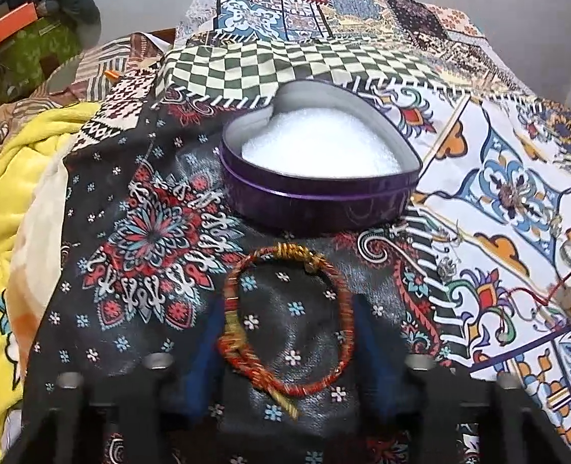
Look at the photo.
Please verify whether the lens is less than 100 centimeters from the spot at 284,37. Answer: yes
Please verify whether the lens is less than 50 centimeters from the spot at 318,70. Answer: yes
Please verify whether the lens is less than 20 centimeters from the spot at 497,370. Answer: yes
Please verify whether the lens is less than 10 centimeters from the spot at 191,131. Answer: no
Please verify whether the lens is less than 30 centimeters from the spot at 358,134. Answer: yes
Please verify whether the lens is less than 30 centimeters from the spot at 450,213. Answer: yes
